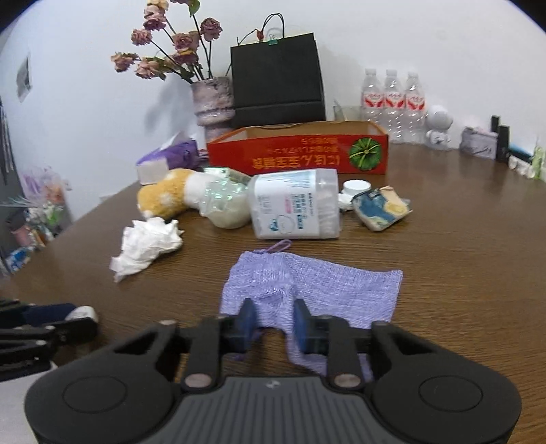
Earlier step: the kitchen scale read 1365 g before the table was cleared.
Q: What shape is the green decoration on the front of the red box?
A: It is round.
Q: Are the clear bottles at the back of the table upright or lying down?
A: They are standing upright.
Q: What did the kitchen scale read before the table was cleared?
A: 1365 g
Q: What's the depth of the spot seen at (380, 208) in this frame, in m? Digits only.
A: 0.260
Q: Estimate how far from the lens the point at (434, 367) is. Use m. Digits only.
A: 0.054
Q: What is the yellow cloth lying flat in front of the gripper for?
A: The cloth there is pale lavender, not yellow; its purpose isn't clear.
